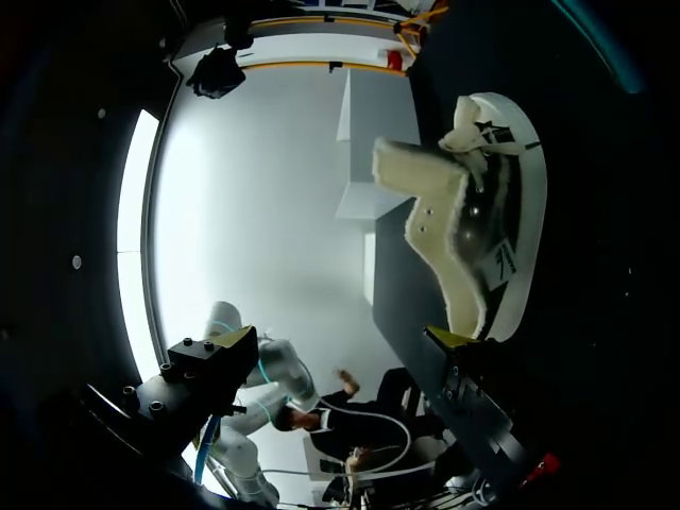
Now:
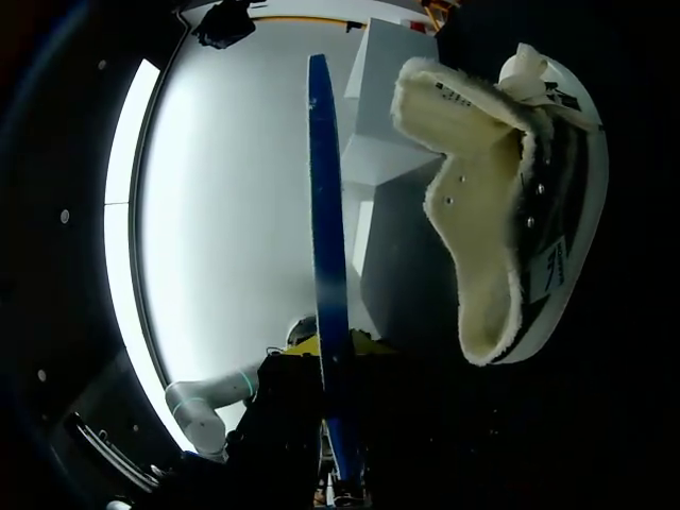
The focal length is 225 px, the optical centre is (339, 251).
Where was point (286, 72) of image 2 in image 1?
[279, 116]
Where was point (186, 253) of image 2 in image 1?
[201, 297]
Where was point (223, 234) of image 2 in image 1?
[236, 276]
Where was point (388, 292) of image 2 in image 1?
[397, 312]
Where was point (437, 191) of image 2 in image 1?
[412, 224]
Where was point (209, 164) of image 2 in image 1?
[216, 210]
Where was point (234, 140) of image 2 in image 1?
[238, 186]
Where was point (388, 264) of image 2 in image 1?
[394, 287]
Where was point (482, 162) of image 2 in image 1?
[443, 197]
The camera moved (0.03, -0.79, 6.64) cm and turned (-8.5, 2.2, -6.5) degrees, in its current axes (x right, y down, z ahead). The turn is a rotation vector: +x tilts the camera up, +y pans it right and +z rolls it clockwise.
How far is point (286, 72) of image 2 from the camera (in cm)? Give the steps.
In image 1: (279, 116)
Lens distortion: too large to triangulate
Estimated depth ≈ 125.2 cm
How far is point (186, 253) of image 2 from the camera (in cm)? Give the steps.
In image 1: (201, 297)
Lens distortion: too large to triangulate
Estimated depth ≈ 145.7 cm
